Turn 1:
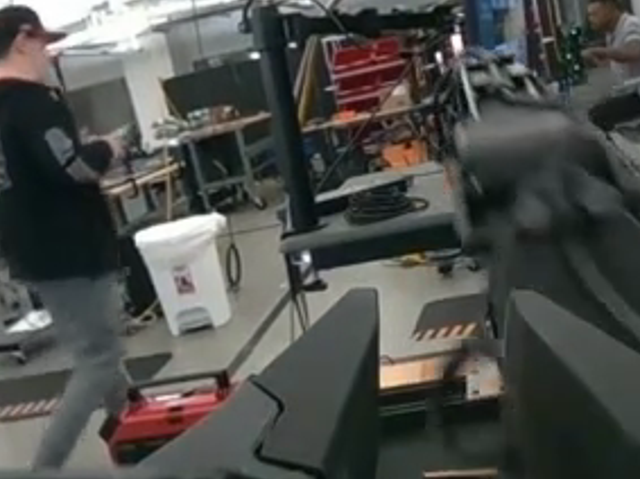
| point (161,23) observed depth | 5.52m |
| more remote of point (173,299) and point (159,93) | point (159,93) |
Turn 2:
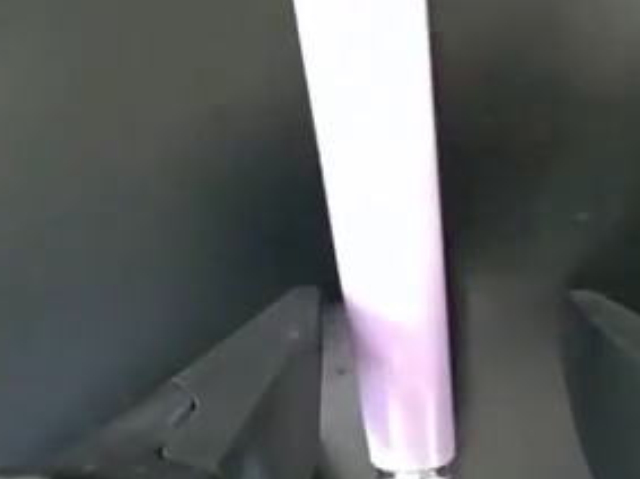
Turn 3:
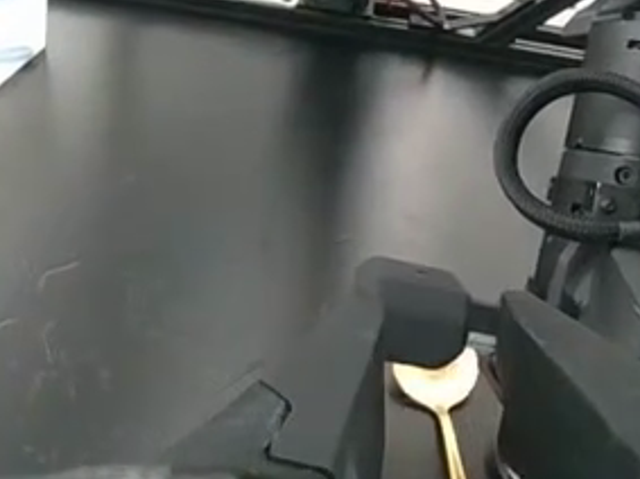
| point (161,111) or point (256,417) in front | point (256,417) |
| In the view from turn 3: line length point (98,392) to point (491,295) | 0.20m |
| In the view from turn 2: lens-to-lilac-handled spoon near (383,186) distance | 0.10m |
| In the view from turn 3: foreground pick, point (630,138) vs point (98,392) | point (630,138) |
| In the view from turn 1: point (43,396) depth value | 3.67m |
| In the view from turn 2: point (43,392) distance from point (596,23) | 0.10m |
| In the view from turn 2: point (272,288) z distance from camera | 0.11m |
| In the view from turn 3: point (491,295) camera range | 0.39m |
